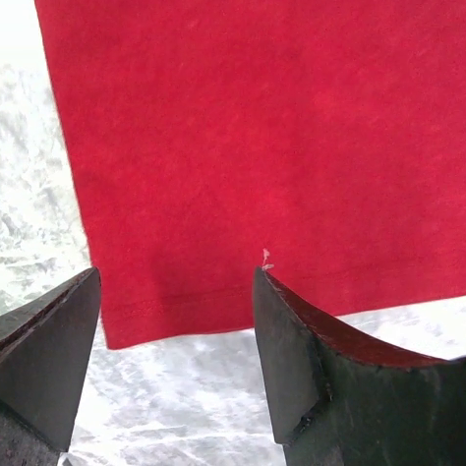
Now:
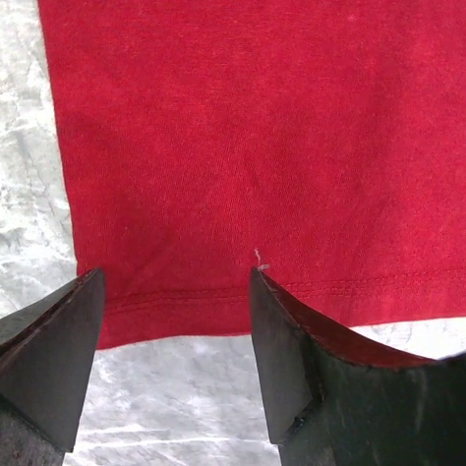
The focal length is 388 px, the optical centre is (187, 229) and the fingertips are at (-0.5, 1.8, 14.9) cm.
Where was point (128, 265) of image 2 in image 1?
[133, 279]
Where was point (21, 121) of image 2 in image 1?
[49, 181]
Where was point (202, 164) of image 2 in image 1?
[178, 196]
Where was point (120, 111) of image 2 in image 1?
[115, 166]
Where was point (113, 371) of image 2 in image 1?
[132, 372]
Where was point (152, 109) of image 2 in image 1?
[137, 163]
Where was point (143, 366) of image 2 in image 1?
[155, 366]
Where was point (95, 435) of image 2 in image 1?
[123, 434]
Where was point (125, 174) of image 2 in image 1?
[123, 209]
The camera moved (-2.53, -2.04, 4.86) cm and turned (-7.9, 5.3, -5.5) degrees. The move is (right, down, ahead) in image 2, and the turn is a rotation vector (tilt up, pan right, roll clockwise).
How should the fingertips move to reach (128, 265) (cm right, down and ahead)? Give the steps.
Match in image 1: (133, 279)
Lens distortion: small
Corrected for the turn = (133, 279) rotated by (7.9, -5.3, 5.5) degrees = (94, 218)
Parallax in y = 218 - 265 = -47 px
Pixels from centre = 218 - 229 = -11 px
Depth = (focal length · move down - pixels from centre · move ahead) / parallax = (388 · (-2.04) - (-11) · 4.86) / (-47) = (-791.52 - (-53.46)) / (-47) = -738.06 / (-47) = 15.7 cm
Right of the camera = (x - centre x) · depth / focal length = (128 - 187) · 15.7 / 388 = -2.4 cm
Down from the camera = (y - centre y) · depth / focal length = (265 - 229) · 15.7 / 388 = 1.5 cm
From the fingertips = (right, down, depth) - fingertips = (-2.4, 1.5, 15.7) - (-0.5, 1.8, 14.9) = (-1.9, -0.3, 0.8) cm
Between the fingers? maybe
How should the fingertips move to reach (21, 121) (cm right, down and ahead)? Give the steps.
Match in image 1: (49, 181)
Lens distortion: small, but the point shifts too little to triangulate reliably
Depth ≈ 13.3 cm
Right of the camera = (x - centre x) · depth / focal length = (21 - 187) · 13.3 / 388 = -5.7 cm
Down from the camera = (y - centre y) · depth / focal length = (121 - 229) · 13.3 / 388 = -3.7 cm
From the fingertips = (right, down, depth) - fingertips = (-5.7, -3.7, 13.3) - (-0.5, 1.8, 14.9) = (-5.2, -5.5, -1.6) cm
Between the fingers? no
